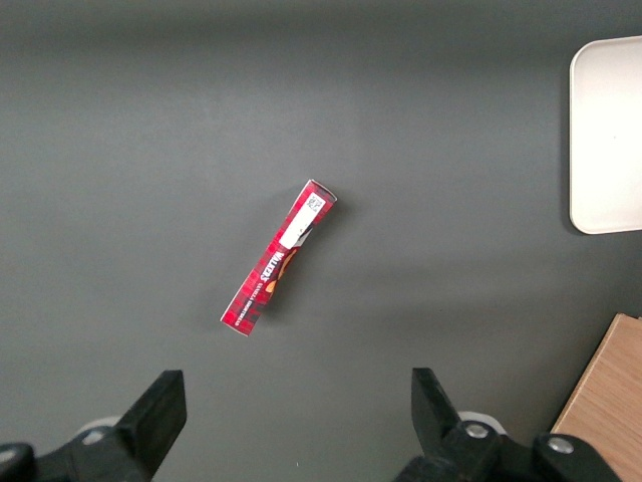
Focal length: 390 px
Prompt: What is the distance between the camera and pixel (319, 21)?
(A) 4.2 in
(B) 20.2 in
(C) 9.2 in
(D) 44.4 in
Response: B

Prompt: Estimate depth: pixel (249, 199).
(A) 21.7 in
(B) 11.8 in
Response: A

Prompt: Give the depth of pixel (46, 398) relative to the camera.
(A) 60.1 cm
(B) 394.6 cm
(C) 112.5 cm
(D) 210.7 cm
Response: A

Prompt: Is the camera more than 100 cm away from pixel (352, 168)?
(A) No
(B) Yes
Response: A

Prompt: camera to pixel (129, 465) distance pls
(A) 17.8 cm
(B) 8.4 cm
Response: B

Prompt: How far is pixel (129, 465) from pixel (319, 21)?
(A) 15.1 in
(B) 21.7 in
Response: B

